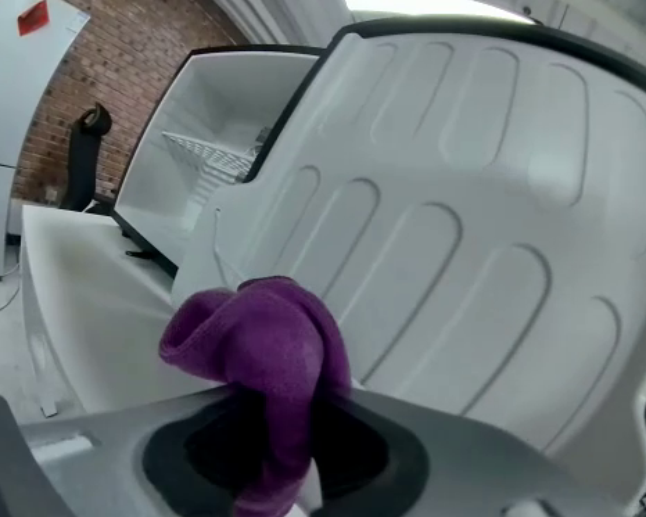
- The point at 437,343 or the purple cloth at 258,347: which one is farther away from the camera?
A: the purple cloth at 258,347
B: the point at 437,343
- B
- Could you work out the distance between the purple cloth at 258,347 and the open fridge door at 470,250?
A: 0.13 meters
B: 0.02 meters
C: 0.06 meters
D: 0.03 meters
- A
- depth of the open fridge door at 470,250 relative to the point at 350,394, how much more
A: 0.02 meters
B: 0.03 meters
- B
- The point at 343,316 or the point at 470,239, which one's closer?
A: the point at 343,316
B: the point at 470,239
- B
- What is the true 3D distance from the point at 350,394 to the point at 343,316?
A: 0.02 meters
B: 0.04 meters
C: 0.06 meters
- C
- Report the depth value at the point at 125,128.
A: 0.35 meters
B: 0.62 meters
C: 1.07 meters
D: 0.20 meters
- C
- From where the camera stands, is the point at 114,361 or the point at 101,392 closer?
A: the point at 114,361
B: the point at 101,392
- B
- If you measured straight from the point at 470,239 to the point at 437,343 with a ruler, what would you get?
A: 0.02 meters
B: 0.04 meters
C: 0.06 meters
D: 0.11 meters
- C
